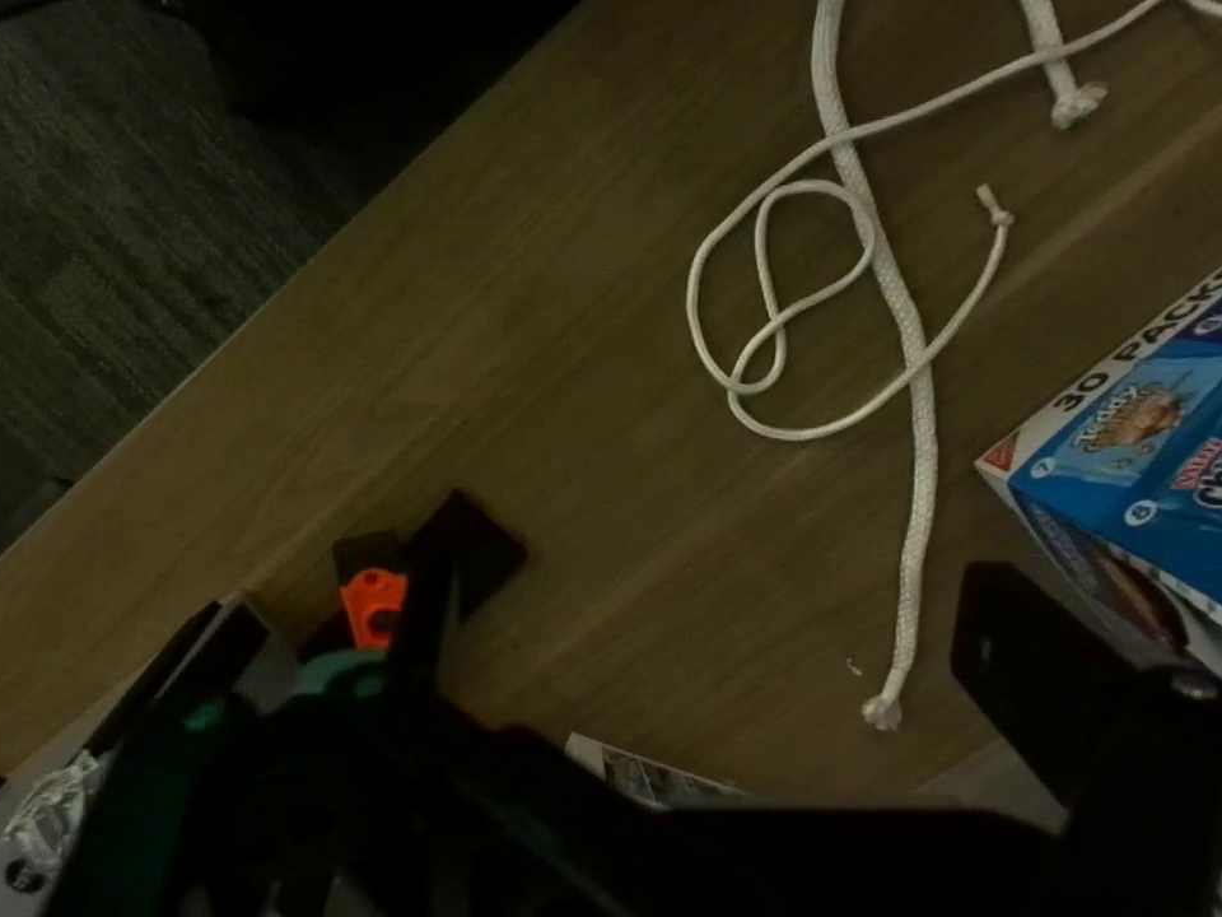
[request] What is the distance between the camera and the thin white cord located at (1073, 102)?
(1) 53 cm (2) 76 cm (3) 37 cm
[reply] 1
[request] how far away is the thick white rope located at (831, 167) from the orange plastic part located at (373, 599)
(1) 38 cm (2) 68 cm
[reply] 1
